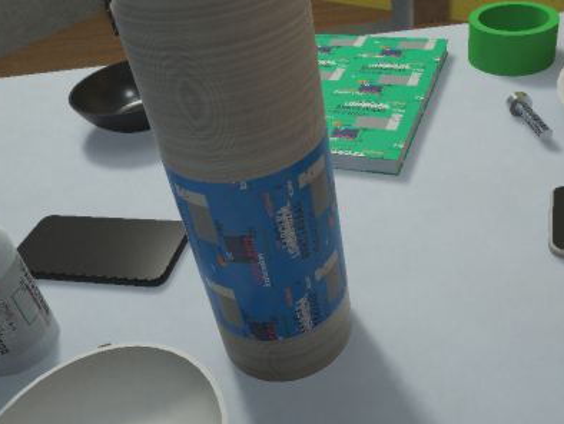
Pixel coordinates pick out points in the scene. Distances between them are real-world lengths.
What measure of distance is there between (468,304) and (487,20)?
0.400 metres

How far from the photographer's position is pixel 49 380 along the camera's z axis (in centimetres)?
36.0

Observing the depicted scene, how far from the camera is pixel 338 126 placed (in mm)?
553

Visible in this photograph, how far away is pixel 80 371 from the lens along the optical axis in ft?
1.205

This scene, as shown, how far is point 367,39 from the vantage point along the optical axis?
696mm

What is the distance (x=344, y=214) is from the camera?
482mm

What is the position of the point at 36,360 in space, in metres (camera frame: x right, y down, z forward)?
(-0.163, 0.098, 0.415)

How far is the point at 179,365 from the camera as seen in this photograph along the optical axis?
0.357m

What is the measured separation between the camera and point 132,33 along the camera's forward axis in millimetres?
240

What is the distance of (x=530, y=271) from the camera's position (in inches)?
15.86

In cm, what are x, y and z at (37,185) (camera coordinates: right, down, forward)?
(-23.5, -2.7, 58.8)
